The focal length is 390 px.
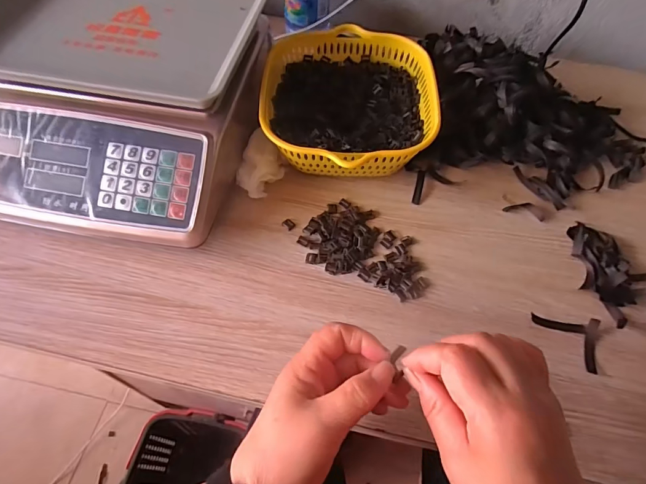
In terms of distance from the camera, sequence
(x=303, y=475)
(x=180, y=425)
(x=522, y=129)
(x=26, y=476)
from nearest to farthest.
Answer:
(x=303, y=475) → (x=522, y=129) → (x=180, y=425) → (x=26, y=476)

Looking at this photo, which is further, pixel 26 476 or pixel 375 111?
pixel 26 476

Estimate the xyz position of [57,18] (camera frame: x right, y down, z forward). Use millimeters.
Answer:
(-304, -256, 452)

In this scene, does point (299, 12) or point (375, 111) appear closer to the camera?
point (375, 111)

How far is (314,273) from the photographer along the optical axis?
1.346 feet

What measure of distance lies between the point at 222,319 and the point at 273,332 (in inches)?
2.05

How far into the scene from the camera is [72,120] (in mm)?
407

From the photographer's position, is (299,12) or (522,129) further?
(299,12)

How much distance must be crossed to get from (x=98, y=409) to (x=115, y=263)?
0.837 m

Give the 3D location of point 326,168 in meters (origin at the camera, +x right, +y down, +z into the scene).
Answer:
(0.004, -0.083, 0.446)

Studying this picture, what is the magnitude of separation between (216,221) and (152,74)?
0.540 ft

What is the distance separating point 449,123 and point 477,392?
13.55 inches

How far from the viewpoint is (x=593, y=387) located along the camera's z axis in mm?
360

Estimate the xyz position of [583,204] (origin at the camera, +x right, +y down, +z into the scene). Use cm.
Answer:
(30.1, -4.3, 45.6)

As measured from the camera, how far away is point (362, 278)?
1.337 feet

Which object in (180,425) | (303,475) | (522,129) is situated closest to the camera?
(303,475)

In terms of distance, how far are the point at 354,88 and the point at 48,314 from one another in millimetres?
414

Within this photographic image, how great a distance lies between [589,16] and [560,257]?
38.3 cm

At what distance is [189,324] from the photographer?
0.379m

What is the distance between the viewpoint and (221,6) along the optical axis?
1.530 feet

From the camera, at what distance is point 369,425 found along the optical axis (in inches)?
13.26

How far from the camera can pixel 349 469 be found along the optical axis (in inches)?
37.23

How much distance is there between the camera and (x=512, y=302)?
39.6 centimetres
